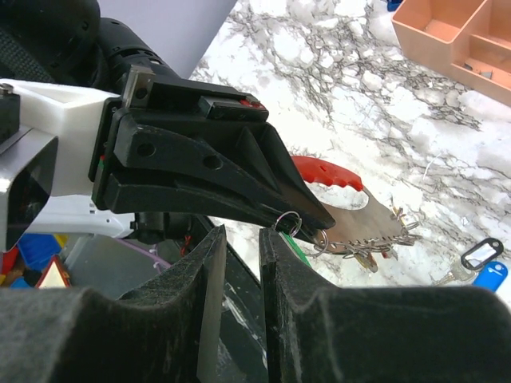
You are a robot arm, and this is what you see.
With col = int(2 * x / width), which index would the peach slotted organizer at pixel (458, 37) get, column 0 or column 1?
(A) column 0 (B) column 1

(B)

Would taping a card over the left half of the image leave the peach slotted organizer at pixel (458, 37) mostly uncovered?
(A) yes (B) no

(A)

